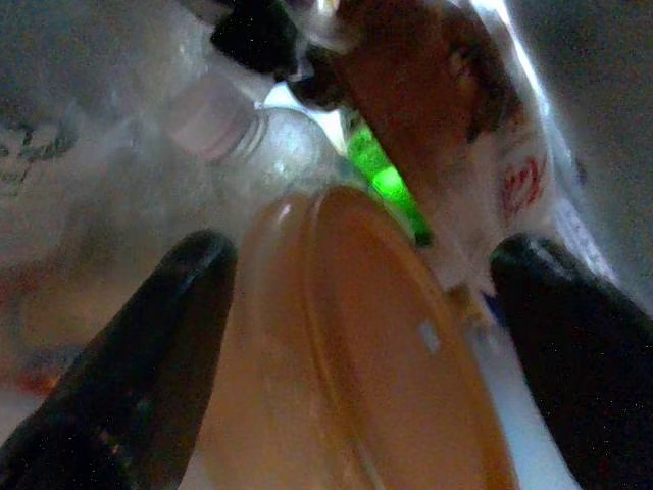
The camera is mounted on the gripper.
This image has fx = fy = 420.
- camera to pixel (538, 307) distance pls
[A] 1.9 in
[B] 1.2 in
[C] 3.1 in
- C
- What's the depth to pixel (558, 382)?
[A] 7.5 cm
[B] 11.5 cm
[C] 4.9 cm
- A
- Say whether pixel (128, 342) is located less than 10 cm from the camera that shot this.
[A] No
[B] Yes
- B
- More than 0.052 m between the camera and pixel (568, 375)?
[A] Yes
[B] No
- A
